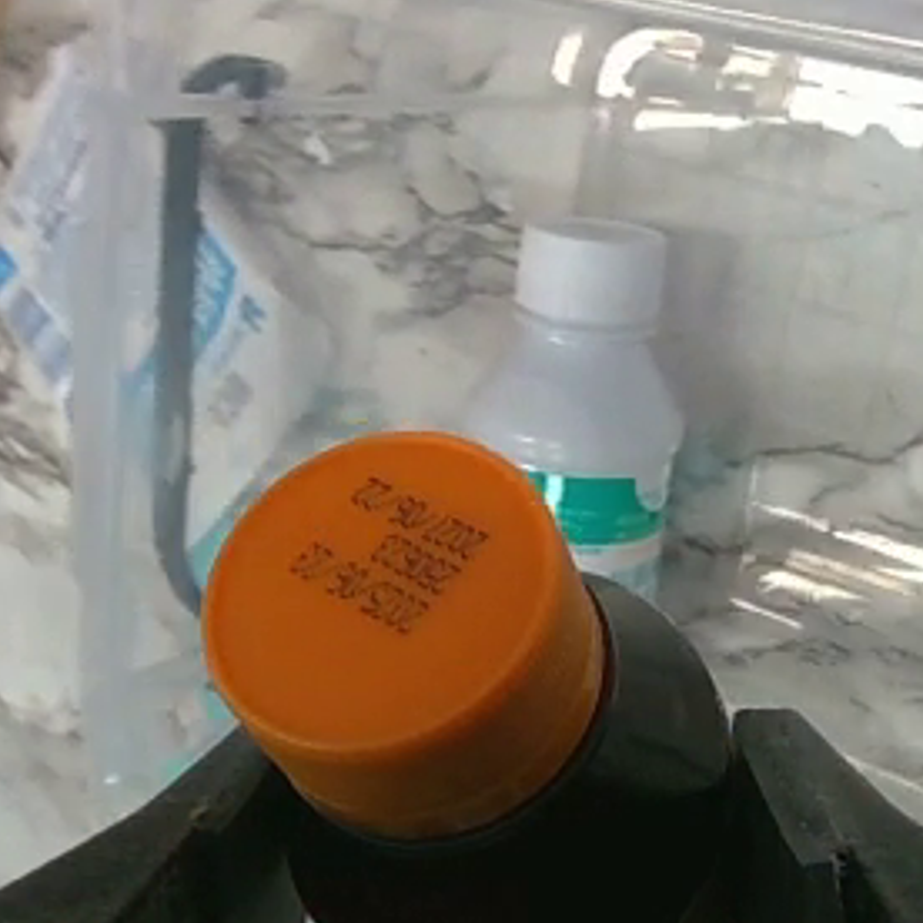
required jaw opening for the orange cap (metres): 0.027
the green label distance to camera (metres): 0.259
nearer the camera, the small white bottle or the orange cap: orange cap
